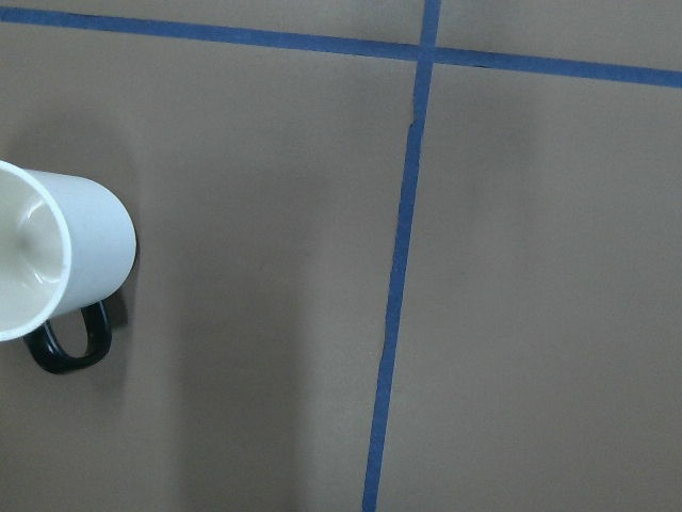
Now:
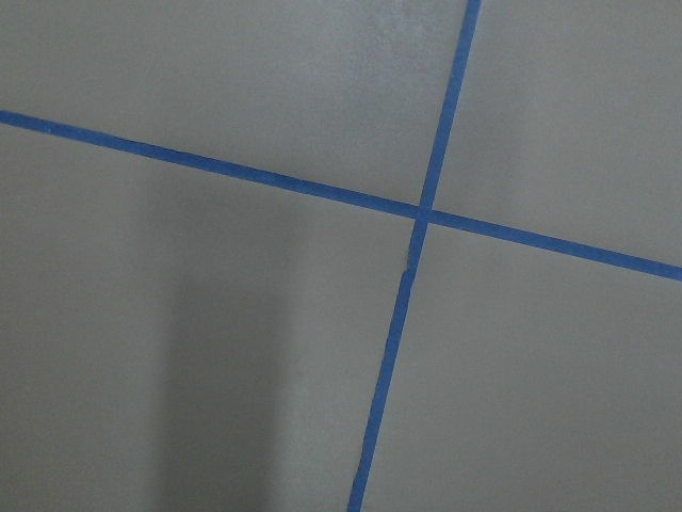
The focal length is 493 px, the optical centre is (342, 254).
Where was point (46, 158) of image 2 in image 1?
[7, 49]
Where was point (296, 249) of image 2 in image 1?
[288, 113]
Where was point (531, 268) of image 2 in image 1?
[558, 101]
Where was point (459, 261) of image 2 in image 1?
[474, 104]
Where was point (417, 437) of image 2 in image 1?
[445, 308]
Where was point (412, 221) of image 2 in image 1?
[415, 63]
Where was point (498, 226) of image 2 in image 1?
[515, 57]
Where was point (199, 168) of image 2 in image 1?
[170, 35]
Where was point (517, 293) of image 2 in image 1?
[544, 133]
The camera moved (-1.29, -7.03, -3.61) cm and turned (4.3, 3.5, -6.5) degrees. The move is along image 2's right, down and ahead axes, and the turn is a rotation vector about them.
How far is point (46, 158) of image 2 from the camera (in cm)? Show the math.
Same point in image 1: (7, 49)
Lens distortion: small
Without the rotation = (7, 49) rotated by (-4.3, -3.5, 6.5) degrees = (-3, 45)
Shift in y = 45 − 158 = -113 px
Pixels from centre = 45 − 254 = -209 px
Depth = (focal length × move down − pixels from centre × move ahead) ÷ shift = (493 × (-7.03) − (-209) × (-3.61)) ÷ (-113) = (-3465.79 − 754.49) ÷ (-113) = -4220.28 ÷ (-113) = 37.3 cm
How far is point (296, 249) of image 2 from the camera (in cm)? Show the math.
Same point in image 1: (288, 113)
Lens distortion: small
Without the rotation = (288, 113) rotated by (-4.3, -3.5, 6.5) degrees = (273, 144)
Shift in y = 144 − 249 = -105 px
Pixels from centre = 144 − 254 = -110 px
Depth = (focal length × move down − pixels from centre × move ahead) ÷ shift = (493 × (-7.03) − (-110) × (-3.61)) ÷ (-105) = (-3465.79 − 397.1) ÷ (-105) = -3862.89 ÷ (-105) = 36.8 cm
